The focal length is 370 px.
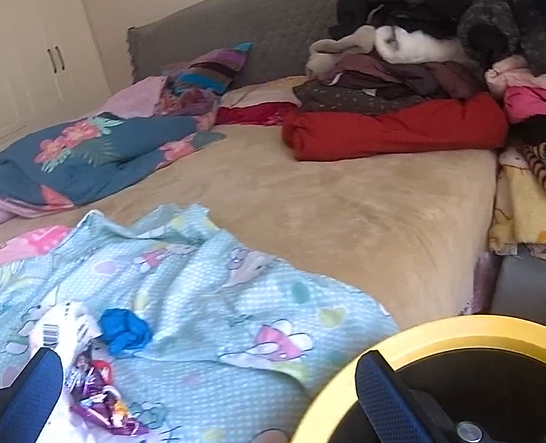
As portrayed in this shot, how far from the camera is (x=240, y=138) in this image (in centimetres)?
114.1

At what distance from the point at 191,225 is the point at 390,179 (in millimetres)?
353

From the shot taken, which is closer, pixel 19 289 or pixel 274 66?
pixel 19 289

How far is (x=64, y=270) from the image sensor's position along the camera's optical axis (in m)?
0.47

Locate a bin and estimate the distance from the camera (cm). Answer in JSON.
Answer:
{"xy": [511, 388], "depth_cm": 24.5}

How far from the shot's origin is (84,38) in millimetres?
2547

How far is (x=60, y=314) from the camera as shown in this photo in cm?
28.8

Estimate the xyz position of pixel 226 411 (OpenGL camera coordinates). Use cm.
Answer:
(-3.4, -15.3, -26.6)

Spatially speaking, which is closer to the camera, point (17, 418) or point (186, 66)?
point (17, 418)

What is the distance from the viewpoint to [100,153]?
92.4 cm

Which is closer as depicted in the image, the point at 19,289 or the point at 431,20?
the point at 19,289

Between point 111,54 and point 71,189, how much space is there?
7.570ft

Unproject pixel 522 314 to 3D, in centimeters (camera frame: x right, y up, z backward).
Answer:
(54.0, -17.6, -63.1)

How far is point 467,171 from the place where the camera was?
0.64 m

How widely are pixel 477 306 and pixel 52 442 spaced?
83.6 centimetres

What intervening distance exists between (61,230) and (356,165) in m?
0.61

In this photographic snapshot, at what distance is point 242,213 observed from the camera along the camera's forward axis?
0.63 meters

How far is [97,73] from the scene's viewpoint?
8.926ft
